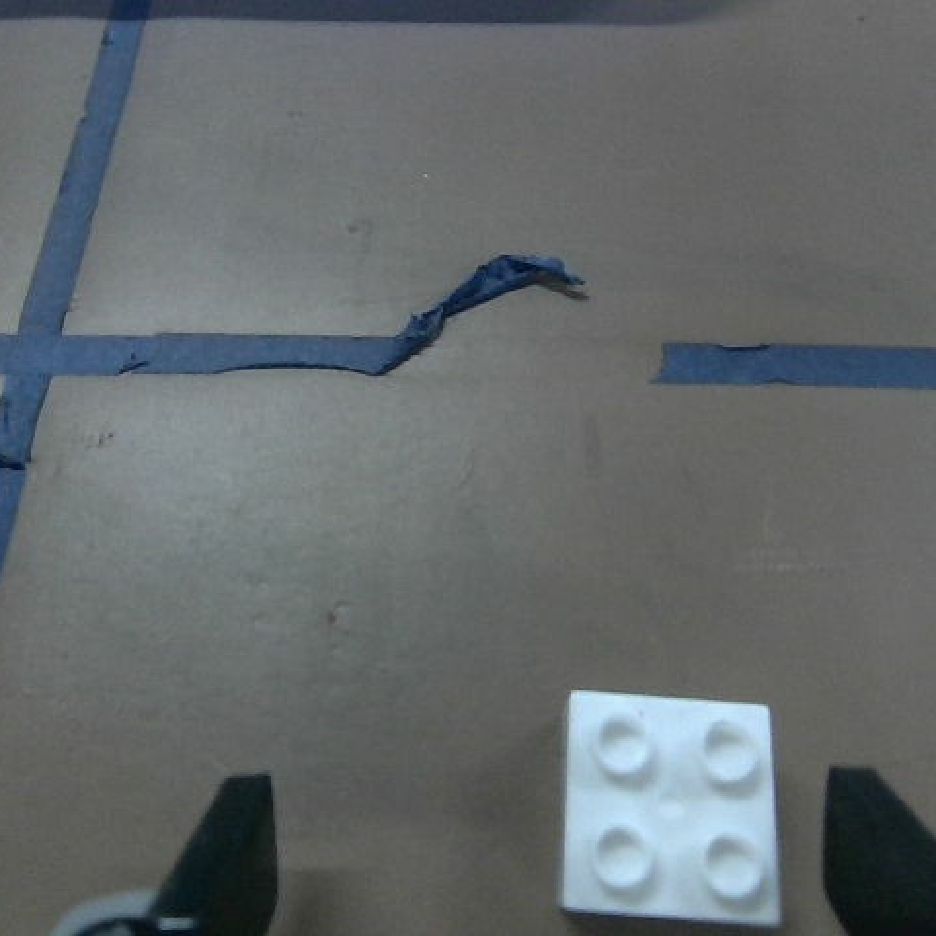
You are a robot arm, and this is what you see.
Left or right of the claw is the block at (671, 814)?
Right
